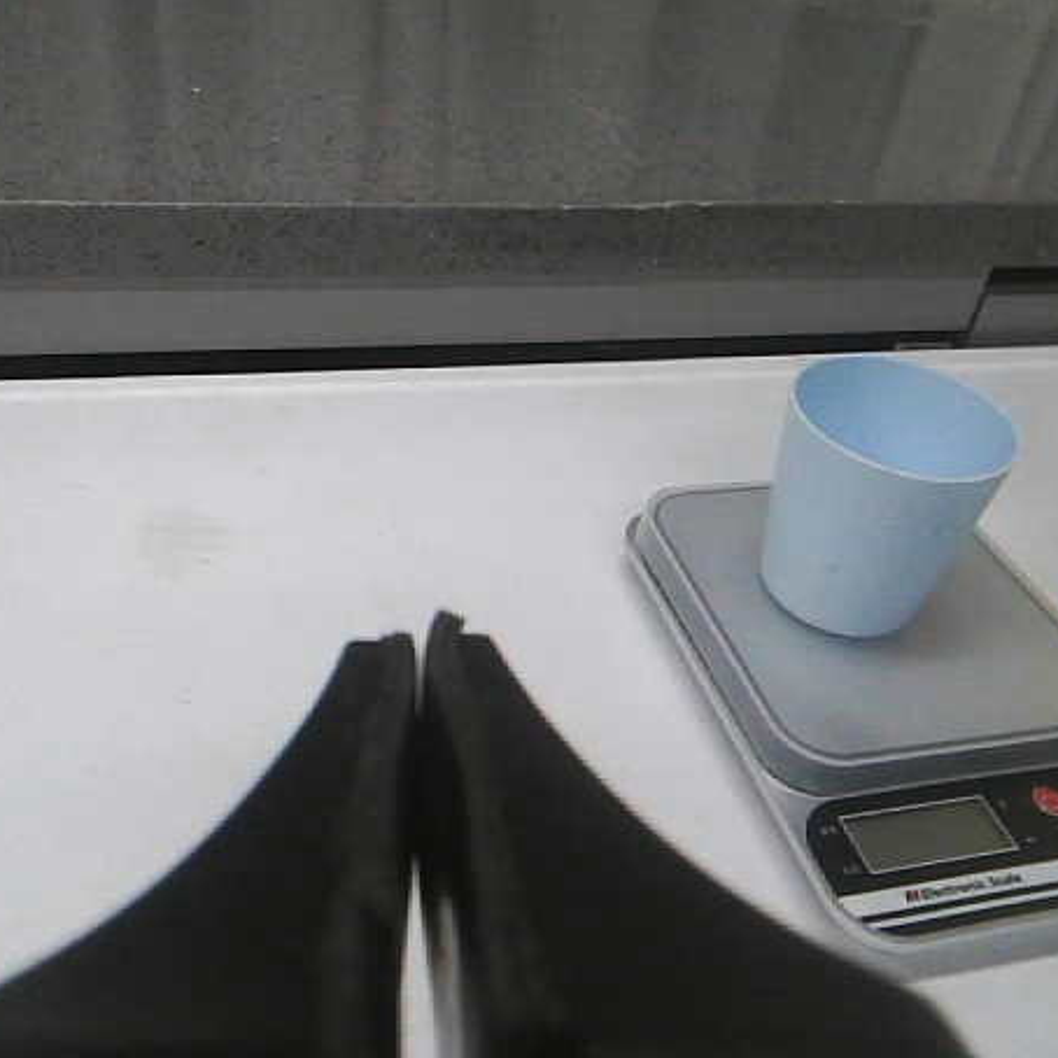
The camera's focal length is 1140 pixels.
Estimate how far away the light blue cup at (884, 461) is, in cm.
40.3
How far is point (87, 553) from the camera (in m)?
0.48
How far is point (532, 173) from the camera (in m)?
0.60
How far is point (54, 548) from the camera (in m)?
0.48
